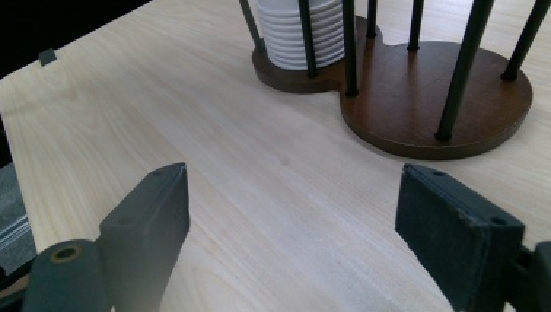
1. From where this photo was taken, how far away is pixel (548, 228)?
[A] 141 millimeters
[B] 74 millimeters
A
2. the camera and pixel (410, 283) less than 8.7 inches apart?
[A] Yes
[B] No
A
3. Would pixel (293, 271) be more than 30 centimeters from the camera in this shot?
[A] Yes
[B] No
B
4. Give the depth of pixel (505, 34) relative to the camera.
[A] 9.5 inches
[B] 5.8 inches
A
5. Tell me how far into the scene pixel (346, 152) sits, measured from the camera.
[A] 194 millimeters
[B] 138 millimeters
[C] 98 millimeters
A
